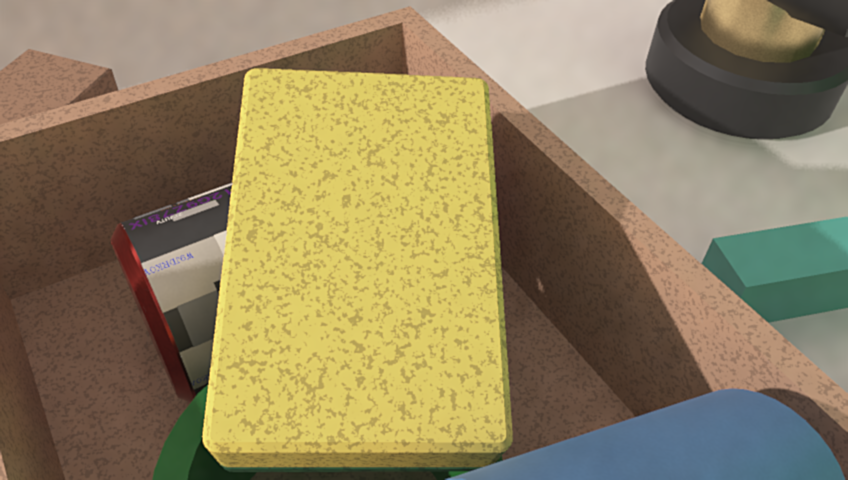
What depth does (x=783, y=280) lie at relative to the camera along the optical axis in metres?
0.283

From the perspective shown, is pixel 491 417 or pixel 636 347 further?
pixel 636 347

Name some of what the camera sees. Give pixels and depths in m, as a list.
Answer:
- sponge [360,279]: 0.193 m

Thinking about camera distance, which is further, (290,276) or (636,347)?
(636,347)

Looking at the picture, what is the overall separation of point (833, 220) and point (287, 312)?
236mm

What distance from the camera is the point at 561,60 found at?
0.430m

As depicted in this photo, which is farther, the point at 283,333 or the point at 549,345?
the point at 549,345

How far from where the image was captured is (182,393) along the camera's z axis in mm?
240

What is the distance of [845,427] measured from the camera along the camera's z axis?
0.616ft

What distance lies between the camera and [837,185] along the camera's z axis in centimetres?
36.3

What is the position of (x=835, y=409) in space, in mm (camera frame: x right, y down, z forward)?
(106, 44, 191)

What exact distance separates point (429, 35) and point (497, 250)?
0.448 feet

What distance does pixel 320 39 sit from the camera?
0.301 meters

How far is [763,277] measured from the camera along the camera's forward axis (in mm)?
283

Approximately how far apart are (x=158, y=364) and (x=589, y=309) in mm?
161

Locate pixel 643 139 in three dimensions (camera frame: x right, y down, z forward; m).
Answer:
(0.113, -0.052, 0.383)

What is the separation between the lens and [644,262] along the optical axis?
0.232m

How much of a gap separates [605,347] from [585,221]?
0.164ft
